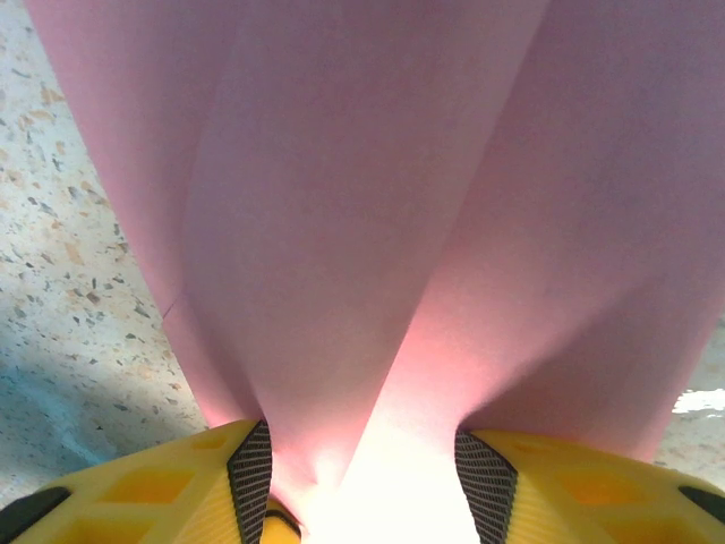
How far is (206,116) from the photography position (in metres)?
0.063

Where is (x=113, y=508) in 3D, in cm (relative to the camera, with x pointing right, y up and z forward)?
(-3.3, -3.1, 5.8)

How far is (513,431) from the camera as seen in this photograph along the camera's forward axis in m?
0.083

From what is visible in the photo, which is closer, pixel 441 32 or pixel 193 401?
pixel 441 32

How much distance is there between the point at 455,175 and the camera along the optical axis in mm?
58

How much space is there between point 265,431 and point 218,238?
1.62 inches

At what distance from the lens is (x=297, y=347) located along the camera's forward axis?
0.082 m

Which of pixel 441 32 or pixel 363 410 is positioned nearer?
pixel 441 32

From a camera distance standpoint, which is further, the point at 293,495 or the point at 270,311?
the point at 293,495

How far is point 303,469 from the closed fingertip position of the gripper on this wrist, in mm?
25

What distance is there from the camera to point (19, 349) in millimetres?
120

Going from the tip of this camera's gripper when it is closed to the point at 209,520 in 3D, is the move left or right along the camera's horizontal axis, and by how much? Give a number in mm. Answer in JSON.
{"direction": "left", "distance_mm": 23}

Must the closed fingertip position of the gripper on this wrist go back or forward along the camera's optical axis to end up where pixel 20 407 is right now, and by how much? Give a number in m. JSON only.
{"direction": "forward", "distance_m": 0.048}

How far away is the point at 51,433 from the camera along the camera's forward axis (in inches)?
5.75

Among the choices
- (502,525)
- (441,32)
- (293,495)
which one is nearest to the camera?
(441,32)

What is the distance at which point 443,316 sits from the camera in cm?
7.1

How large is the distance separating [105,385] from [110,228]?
5.5cm

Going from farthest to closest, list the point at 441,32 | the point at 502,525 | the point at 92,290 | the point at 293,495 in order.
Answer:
the point at 293,495 > the point at 92,290 > the point at 502,525 > the point at 441,32

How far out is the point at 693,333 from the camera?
6.2 cm

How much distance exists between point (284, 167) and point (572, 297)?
45 millimetres

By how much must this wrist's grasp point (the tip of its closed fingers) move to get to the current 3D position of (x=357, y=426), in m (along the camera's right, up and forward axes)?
(-0.003, 0.003, 0.000)

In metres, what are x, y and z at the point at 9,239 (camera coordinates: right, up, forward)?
(-0.076, 0.008, 0.094)

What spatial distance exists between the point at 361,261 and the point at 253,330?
1.12 inches

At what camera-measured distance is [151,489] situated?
0.071 m

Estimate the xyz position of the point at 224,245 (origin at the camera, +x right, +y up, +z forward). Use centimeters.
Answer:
(-2.4, 0.5, 7.5)

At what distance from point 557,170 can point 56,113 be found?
0.078m

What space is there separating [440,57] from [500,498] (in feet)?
0.226
